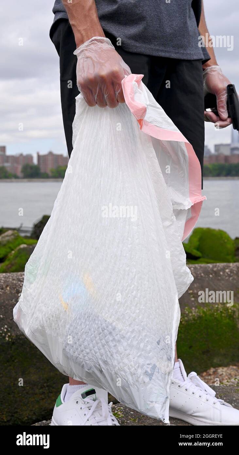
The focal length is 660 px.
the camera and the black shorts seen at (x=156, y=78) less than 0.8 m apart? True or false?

False

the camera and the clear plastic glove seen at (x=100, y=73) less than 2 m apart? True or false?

True

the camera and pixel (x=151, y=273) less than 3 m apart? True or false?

True

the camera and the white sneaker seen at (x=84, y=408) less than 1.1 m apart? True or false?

False

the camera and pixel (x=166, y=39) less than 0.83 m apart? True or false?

False

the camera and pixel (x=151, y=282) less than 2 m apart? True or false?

True

